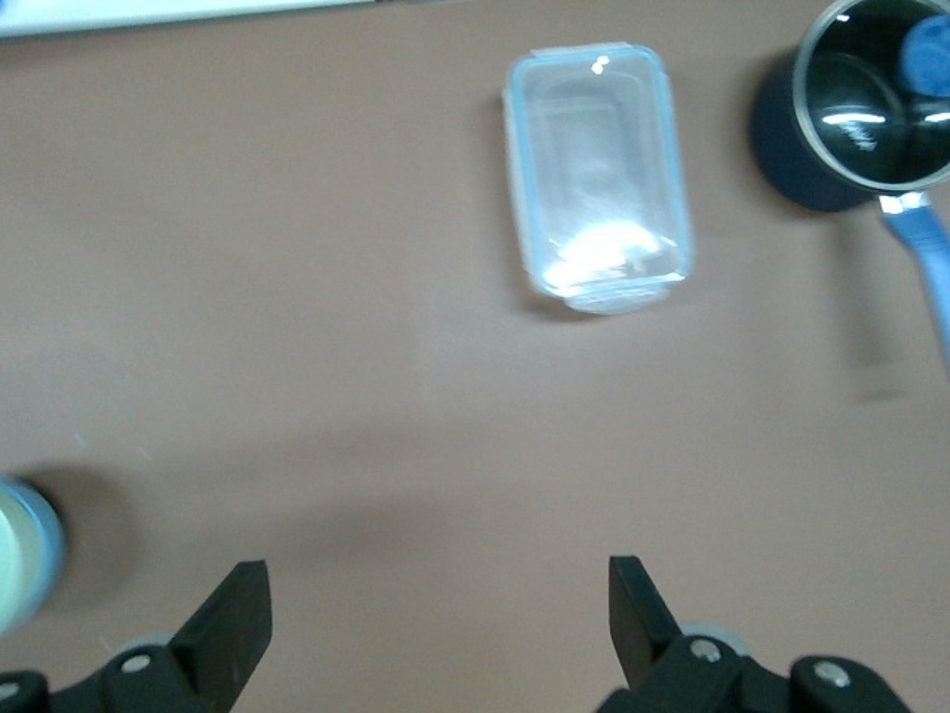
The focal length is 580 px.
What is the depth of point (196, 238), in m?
0.519
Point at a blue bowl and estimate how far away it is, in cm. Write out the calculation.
Location: (57, 538)
Edge pixels: (33, 486), (33, 614)
Size in the image = 614 - 486 = 128 px
Real size ≈ 11.0 cm
Depth = focal length · real size / size in the image = 580 · 11.0 / 128 = 49.8 cm
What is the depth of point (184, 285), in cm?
51.9
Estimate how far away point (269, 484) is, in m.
0.522
